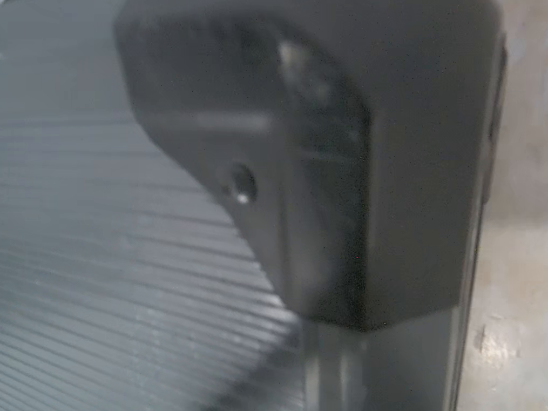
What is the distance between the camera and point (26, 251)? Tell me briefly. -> Looking through the camera, point (26, 251) is about 10.1cm away.
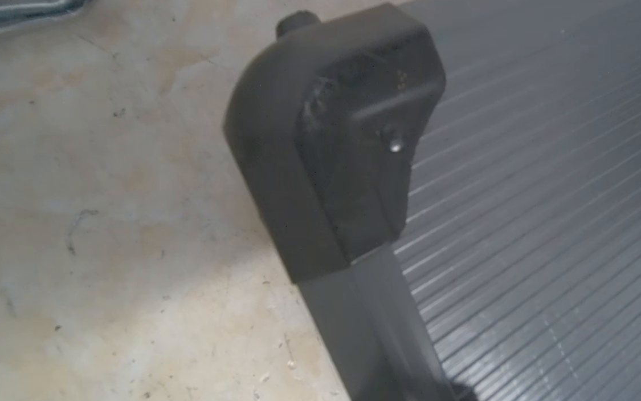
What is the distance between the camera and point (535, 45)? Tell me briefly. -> Looking through the camera, point (535, 45) is about 9.4cm away.
